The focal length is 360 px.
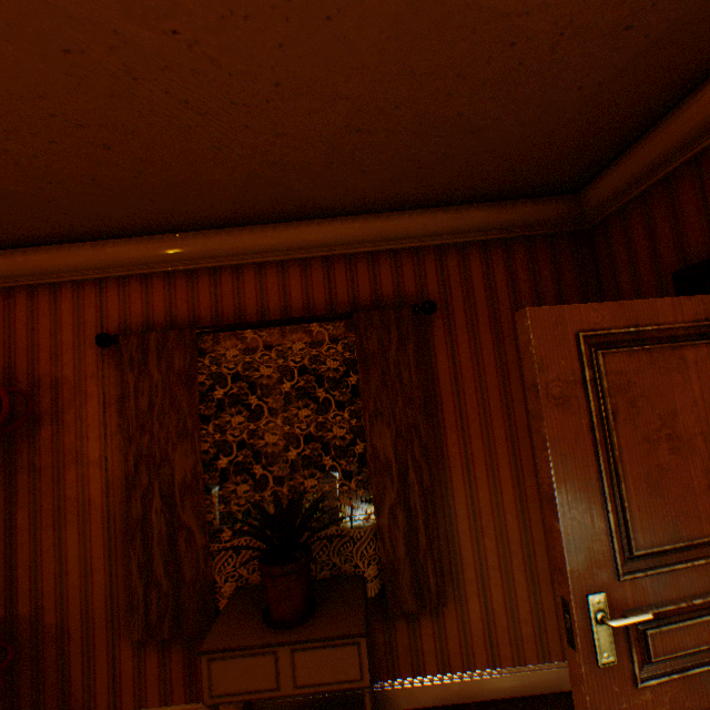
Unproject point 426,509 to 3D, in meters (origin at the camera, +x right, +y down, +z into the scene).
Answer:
(0.46, 0.99, 2.26)

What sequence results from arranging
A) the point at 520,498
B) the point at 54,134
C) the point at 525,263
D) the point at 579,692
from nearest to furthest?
the point at 579,692
the point at 54,134
the point at 520,498
the point at 525,263

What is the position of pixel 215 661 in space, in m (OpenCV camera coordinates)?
(-0.66, 1.45, 1.68)

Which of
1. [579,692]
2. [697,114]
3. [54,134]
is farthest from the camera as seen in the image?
[697,114]

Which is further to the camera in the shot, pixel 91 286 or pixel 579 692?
pixel 91 286

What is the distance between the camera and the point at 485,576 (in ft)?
7.59

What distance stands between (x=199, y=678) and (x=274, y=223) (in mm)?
2999

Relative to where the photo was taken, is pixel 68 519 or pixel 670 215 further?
pixel 68 519

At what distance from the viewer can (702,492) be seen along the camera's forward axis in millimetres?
1383

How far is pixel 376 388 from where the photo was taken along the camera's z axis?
2.31m

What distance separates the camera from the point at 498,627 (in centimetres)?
228

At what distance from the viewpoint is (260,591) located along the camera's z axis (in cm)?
212

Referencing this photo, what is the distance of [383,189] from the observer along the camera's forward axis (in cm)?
217

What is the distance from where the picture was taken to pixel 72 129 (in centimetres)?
148

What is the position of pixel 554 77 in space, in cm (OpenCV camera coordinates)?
(82, -115, 147)

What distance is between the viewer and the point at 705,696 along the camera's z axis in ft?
4.26

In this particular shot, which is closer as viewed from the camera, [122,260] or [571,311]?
[571,311]

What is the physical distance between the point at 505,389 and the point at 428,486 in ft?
2.75

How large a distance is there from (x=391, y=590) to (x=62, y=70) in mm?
2901

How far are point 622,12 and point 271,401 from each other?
2485mm

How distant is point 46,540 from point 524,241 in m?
3.83

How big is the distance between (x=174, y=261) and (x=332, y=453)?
35503 millimetres

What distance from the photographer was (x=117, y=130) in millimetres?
1512
